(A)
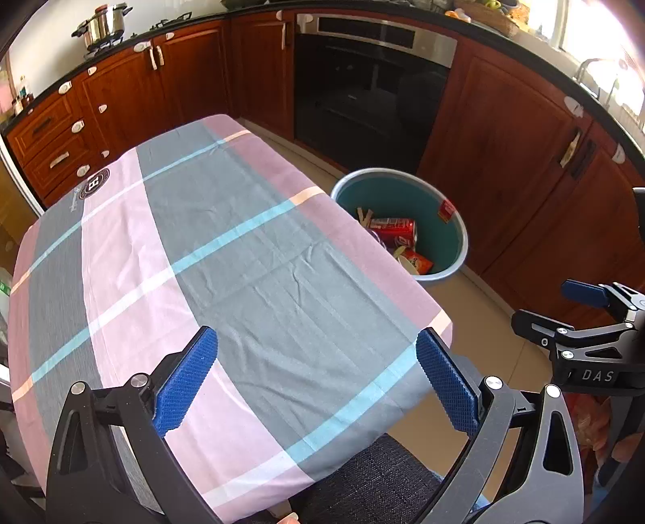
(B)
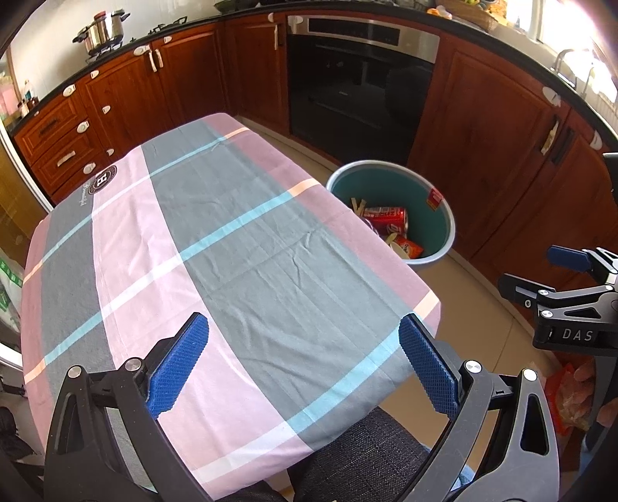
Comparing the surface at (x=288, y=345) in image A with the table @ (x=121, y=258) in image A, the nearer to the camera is the surface at (x=288, y=345) in image A.
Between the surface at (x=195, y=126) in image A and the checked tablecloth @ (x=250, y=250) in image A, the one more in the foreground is the checked tablecloth @ (x=250, y=250) in image A.
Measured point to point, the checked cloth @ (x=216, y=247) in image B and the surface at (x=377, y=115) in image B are 0.682 metres apart.
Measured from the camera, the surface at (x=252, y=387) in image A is 0.175 metres away.
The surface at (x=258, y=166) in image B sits 0.333 metres from the camera.
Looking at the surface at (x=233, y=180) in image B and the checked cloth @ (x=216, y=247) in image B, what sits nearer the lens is the checked cloth @ (x=216, y=247) in image B.
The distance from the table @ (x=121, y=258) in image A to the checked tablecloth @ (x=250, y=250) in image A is 0.170 metres.
